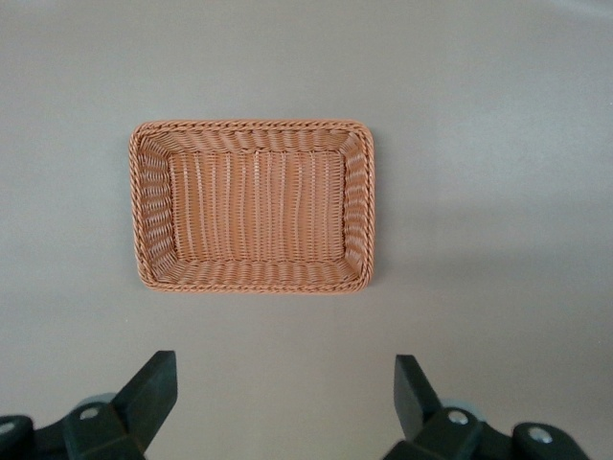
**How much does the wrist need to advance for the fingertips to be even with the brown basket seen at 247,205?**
approximately 42.7 cm

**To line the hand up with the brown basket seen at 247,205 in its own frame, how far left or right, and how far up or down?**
left: 8.8 cm, up: 7.0 cm

